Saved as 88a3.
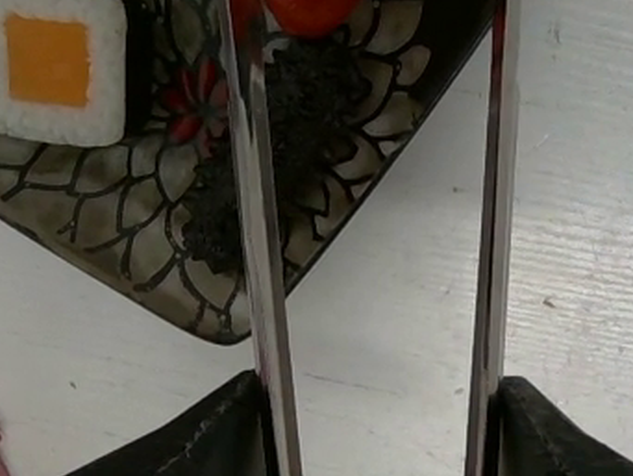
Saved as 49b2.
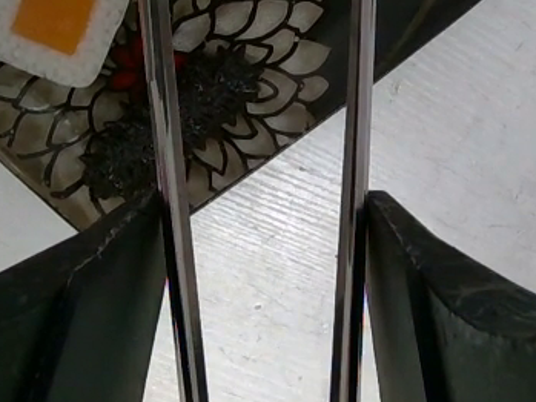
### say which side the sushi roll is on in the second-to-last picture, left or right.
Left

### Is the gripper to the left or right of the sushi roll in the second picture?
Right

